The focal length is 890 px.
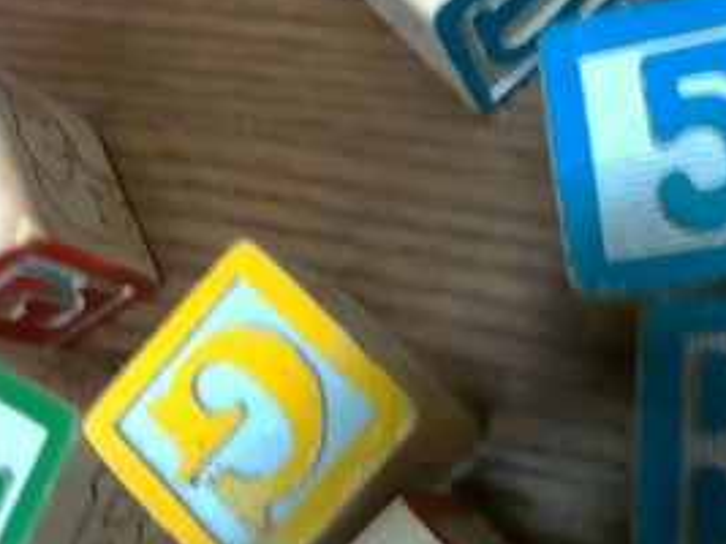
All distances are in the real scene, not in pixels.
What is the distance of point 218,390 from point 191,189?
52 millimetres

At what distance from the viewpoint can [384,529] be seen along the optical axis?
9.0cm

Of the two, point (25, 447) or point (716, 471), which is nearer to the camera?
point (716, 471)

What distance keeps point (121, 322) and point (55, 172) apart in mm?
26

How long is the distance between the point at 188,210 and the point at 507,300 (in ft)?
0.175

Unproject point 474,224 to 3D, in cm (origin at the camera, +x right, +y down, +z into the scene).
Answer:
(1.6, -0.7, 12.5)

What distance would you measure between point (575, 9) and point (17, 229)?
3.05 inches

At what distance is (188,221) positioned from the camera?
5.59 inches

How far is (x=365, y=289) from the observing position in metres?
0.129

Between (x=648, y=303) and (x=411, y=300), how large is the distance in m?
0.046

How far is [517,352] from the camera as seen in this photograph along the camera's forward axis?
0.119 meters

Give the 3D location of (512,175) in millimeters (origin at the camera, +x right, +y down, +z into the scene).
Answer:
(21, -14, 125)

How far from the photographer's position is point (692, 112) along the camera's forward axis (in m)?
0.088

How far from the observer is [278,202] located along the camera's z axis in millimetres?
137

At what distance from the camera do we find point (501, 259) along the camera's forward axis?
0.123 meters

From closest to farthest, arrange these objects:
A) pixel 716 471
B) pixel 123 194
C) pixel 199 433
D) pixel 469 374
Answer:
pixel 716 471
pixel 199 433
pixel 469 374
pixel 123 194

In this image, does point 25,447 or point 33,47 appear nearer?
point 25,447

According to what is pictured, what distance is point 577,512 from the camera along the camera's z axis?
0.111m

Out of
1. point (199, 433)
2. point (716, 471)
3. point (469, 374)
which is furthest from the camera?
point (469, 374)

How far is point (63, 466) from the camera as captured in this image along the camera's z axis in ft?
0.342

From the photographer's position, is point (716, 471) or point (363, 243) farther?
point (363, 243)

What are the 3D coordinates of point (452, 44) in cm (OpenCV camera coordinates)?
(1.1, -2.7, 10.8)

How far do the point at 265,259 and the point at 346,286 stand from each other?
0.099 feet
